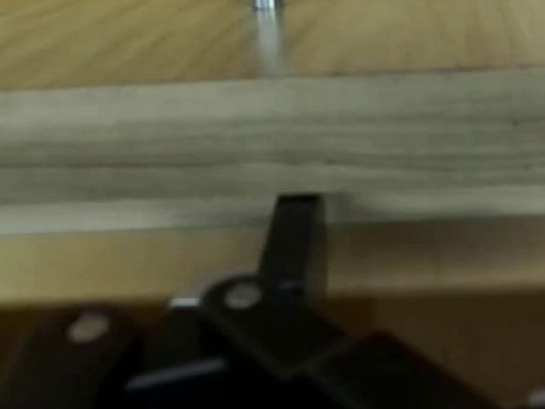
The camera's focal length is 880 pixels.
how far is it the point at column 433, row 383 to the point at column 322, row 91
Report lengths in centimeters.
Roughly 6.0 cm in a straight line.

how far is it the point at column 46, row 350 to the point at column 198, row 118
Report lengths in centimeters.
Roughly 4.8 cm in a straight line.

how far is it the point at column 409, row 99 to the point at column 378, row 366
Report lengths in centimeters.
Roughly 5.5 cm in a straight line.

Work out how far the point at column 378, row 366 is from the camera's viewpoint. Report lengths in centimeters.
It's about 9.6 cm away.

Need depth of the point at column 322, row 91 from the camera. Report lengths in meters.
I'd estimate 0.140 m.

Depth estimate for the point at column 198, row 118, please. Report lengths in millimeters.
About 145 mm from the camera.

